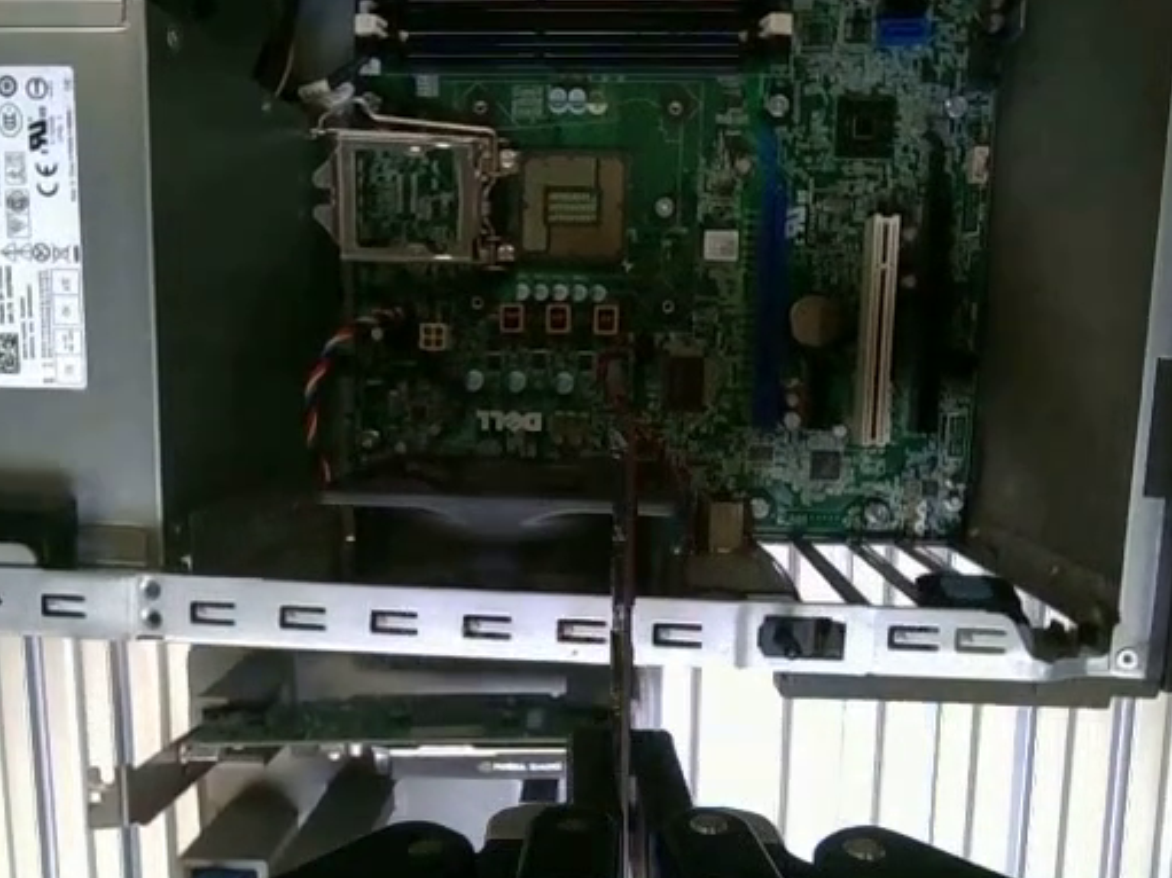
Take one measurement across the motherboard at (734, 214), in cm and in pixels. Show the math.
Physical span ≈ 25.0 cm
Endpoints: (319, 175), (984, 239)
Span in the image = sqrt((984 - 319)^2 + (239 - 175)^2) = 668 px
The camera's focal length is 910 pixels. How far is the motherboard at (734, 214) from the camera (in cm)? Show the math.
Depth = focal length * physical span / span in the image = 910 * 25.0 / 668 = 34.1 cm
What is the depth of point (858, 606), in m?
0.206
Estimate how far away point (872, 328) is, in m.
0.338
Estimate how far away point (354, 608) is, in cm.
21.3
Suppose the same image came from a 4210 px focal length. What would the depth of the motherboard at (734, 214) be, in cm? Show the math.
Depth = focal length * physical span / span in the image = 4210 * 25.0 / 668 = 157.6 cm
